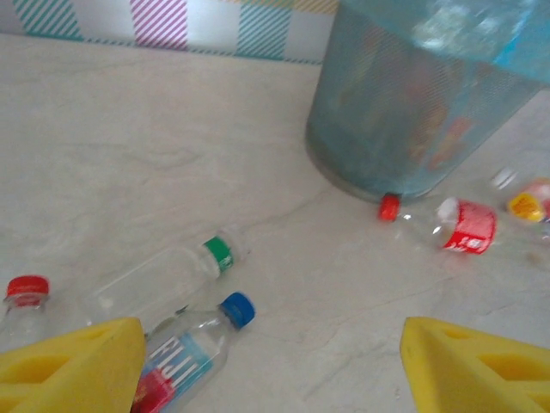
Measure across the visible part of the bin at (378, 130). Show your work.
Physical size ≈ 21.9 cm
Edge pixels: (314, 98), (530, 98)
Size in pixels = 530 − 314 = 216 px
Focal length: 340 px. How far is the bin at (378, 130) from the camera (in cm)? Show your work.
Distance = focal length × physical size / size in pixels = 340 × 21.9 / 216 = 34.5 cm
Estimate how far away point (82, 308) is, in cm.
31.8
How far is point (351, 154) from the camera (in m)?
0.410
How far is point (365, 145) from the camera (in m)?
0.390
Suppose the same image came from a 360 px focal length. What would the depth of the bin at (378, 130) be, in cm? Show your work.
Distance = focal length × physical size / size in pixels = 360 × 21.9 / 216 = 36.5 cm
